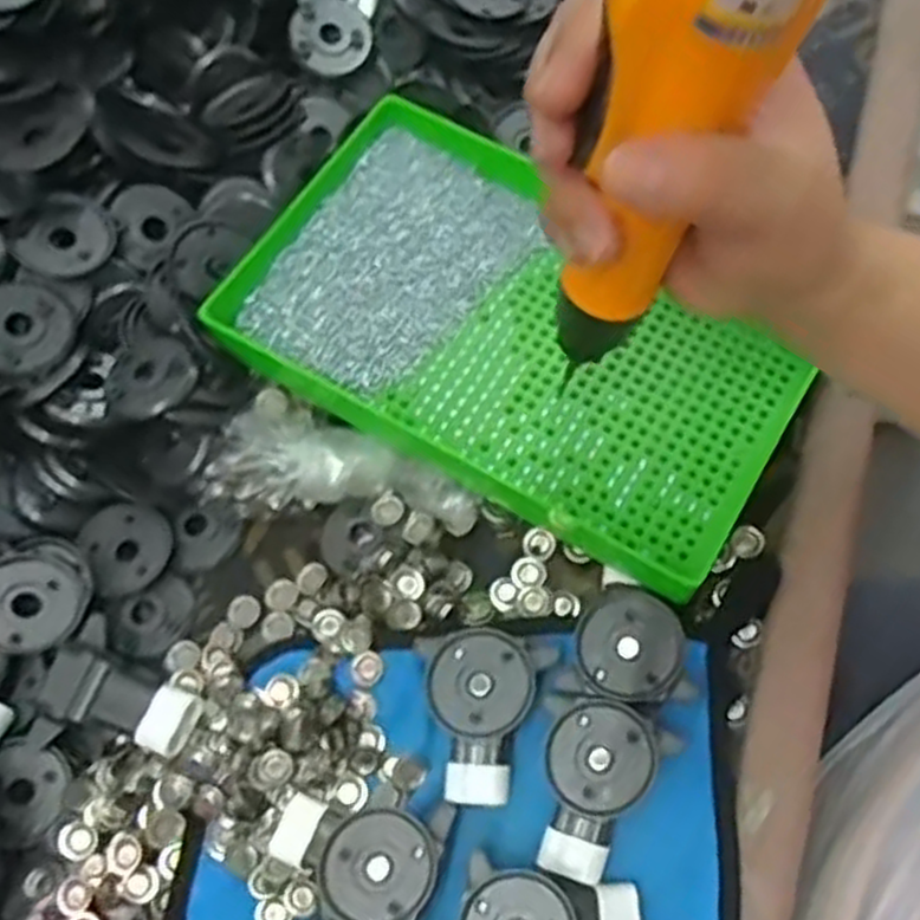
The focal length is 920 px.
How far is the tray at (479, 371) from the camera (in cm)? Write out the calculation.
Endpoints: (288, 204), (766, 468)
Physical size ≈ 24.5 cm
Size in the image = √((766 - 288)² + (468 - 204)²) = 546 px
Distance = focal length · physical size / size in the image = 920 · 24.5 / 546 = 41.3 cm
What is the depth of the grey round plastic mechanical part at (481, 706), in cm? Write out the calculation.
Endpoints: (484, 628), (484, 808)
Physical size ≈ 7.2 cm
Size in the image = 808 - 628 = 180 px
Distance = focal length · physical size / size in the image = 920 · 7.2 / 180 = 36.8 cm
